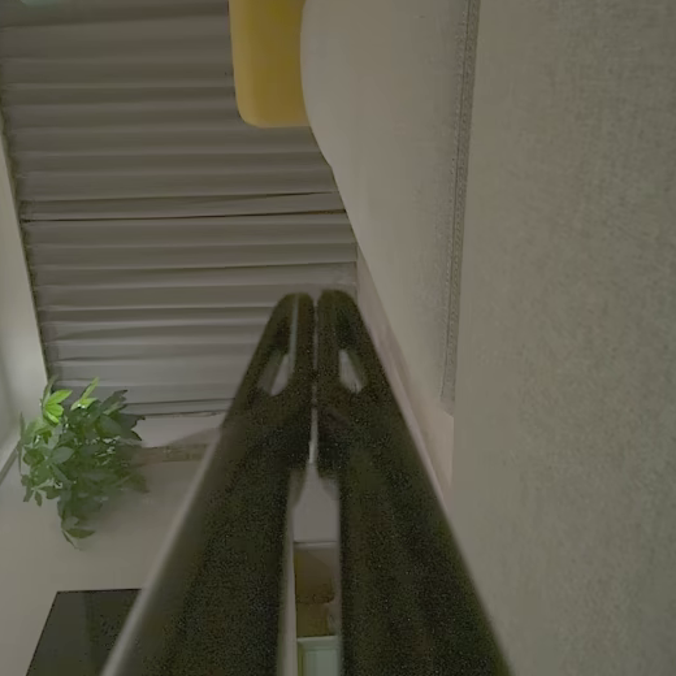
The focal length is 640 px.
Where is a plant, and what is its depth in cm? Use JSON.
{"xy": [79, 441], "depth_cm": 334.9}
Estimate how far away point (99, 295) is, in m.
4.00
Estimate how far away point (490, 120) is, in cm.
34.0
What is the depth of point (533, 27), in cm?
27.3
